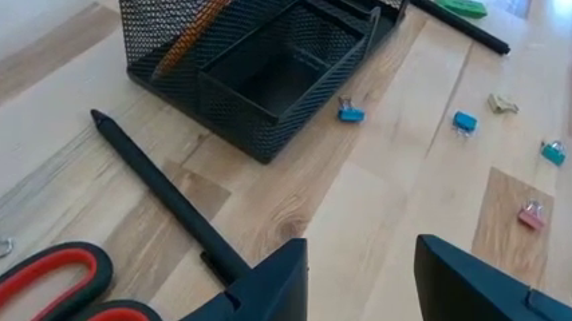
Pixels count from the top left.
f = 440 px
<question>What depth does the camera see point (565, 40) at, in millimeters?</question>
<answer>The camera is 411 mm from point (565, 40).</answer>
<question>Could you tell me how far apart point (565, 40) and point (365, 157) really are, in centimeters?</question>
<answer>Close to 29.5 cm.</answer>
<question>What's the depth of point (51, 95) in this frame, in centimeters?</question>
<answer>Maybe 25.6 cm.</answer>
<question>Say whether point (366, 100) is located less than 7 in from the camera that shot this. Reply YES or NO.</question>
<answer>NO.</answer>
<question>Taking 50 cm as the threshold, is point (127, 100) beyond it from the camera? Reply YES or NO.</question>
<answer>NO.</answer>
